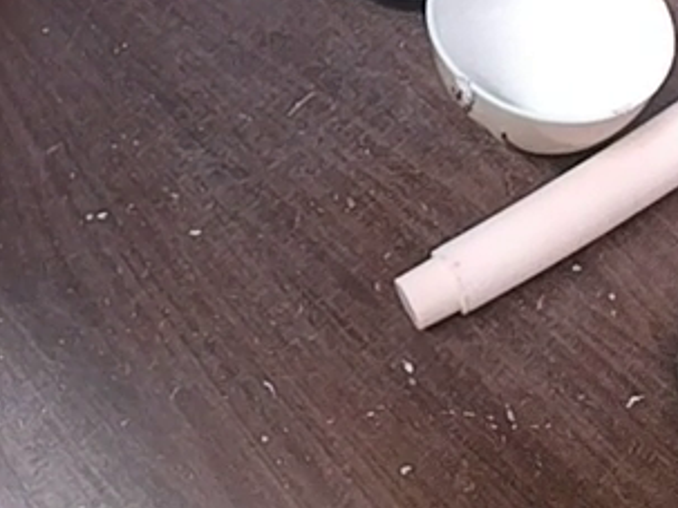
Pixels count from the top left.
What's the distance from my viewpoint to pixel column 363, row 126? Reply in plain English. Pixel column 363, row 126 has a depth from the camera of 15.0 in.
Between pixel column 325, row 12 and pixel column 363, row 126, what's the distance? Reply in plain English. The distance of pixel column 325, row 12 from pixel column 363, row 126 is about 3.2 in.
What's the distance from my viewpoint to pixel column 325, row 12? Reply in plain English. The distance between the lens and pixel column 325, row 12 is 16.3 in.
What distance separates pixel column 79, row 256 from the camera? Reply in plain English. The z-distance from the camera to pixel column 79, row 256 is 14.2 in.
